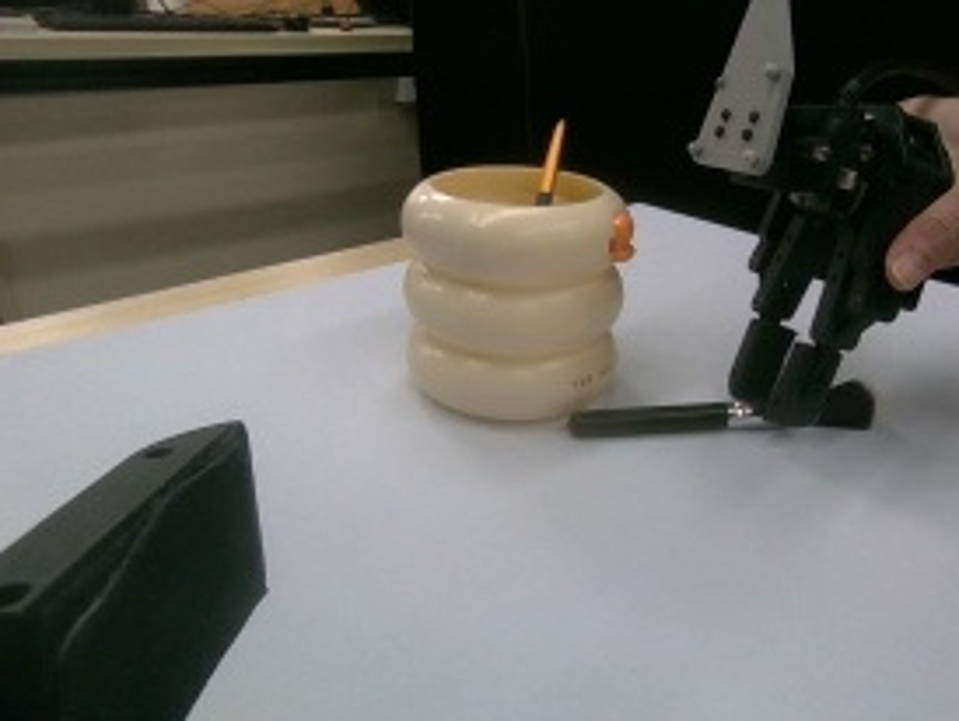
Measure the width of the cup @ (509, 271) from the image. Reply in plain English.
I'd estimate 3.8in.
